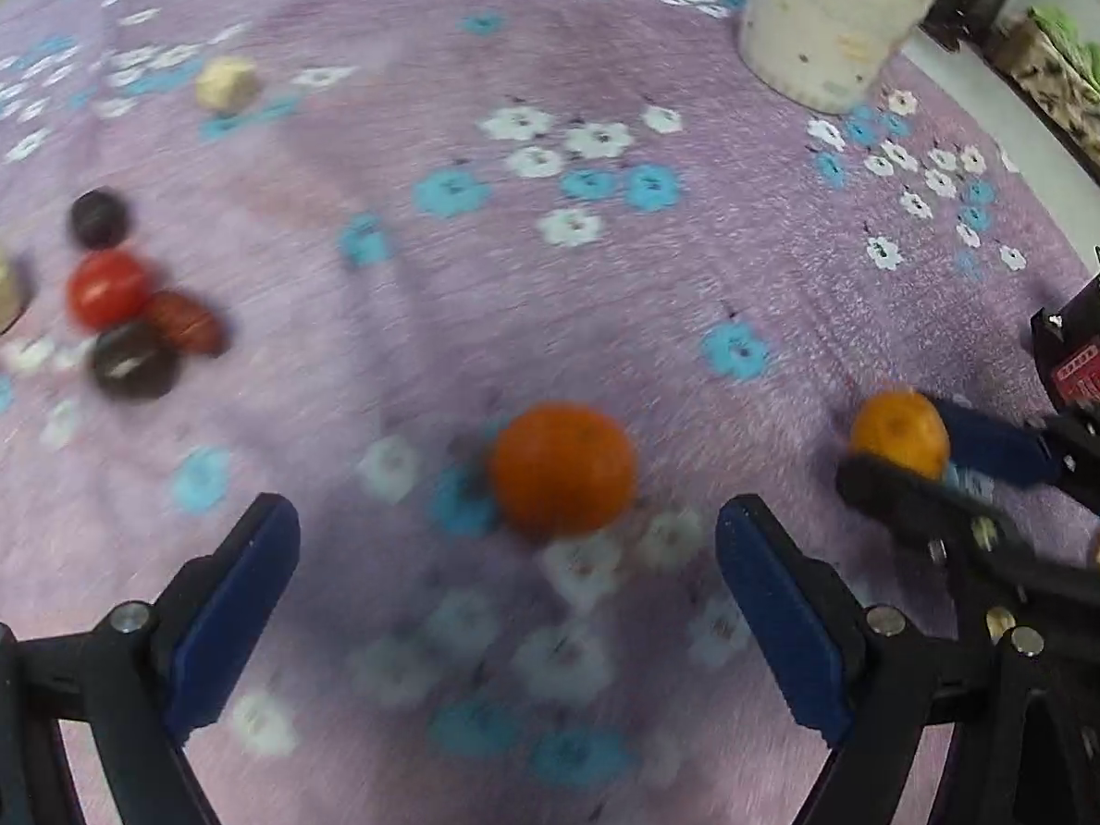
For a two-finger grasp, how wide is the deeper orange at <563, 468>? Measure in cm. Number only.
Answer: 3.6
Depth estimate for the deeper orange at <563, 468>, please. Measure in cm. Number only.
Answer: 12.7
